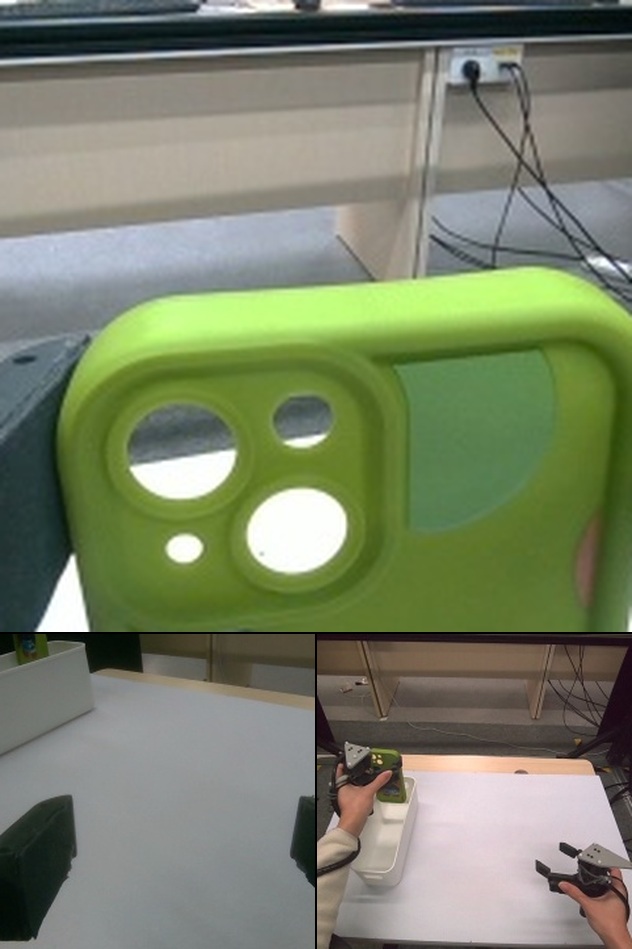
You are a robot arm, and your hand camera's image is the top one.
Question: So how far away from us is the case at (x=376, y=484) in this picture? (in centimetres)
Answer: 8.8 centimetres

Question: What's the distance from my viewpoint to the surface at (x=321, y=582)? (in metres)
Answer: 0.092 metres

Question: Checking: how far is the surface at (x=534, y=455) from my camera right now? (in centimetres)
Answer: 9.0 centimetres

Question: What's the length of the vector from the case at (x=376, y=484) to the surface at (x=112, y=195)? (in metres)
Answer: 1.534 metres

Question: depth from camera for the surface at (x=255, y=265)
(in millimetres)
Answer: 2127 millimetres

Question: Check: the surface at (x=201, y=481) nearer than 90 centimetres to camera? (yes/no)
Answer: yes

